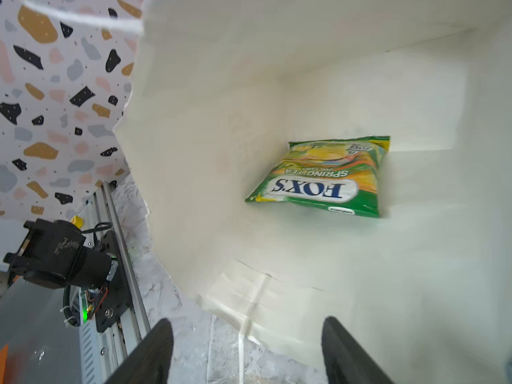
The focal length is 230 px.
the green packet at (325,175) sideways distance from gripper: right 8.1 cm
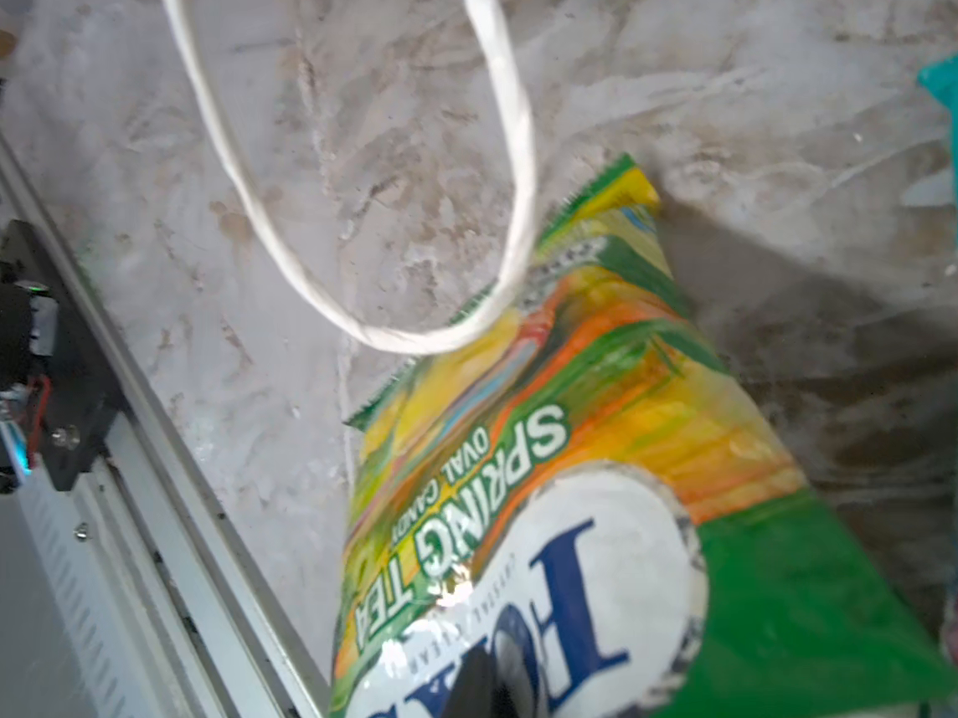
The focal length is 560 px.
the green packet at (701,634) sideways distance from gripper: right 2.1 cm
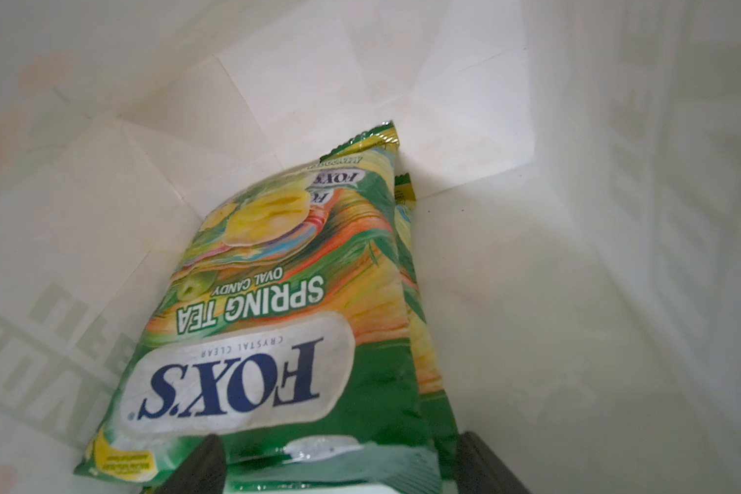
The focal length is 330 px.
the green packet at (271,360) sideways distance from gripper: left 2.6 cm
